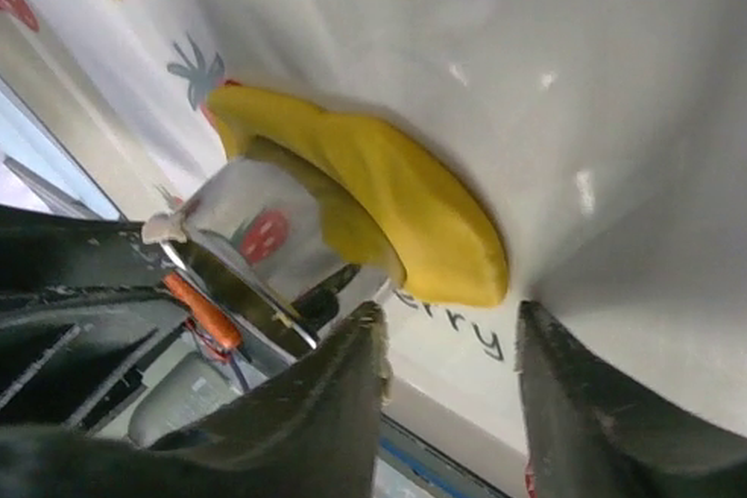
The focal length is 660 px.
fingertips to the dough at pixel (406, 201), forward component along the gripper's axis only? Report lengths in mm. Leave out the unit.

10

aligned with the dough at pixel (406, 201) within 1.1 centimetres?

No.

